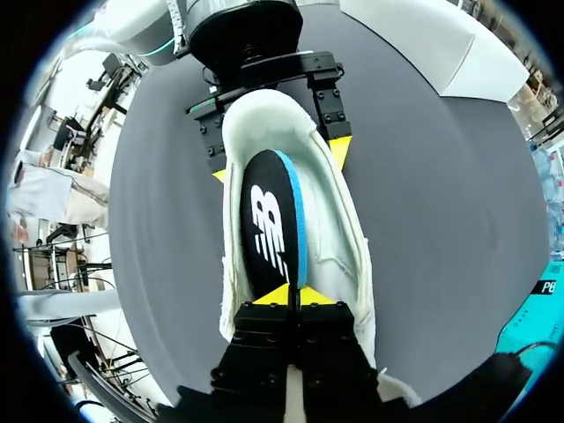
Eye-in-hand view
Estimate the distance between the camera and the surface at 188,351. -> 7.2 inches
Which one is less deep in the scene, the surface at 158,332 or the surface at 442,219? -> the surface at 442,219
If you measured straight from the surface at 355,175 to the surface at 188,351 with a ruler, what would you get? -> 12.7 inches
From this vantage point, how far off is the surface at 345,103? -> 7.5 inches
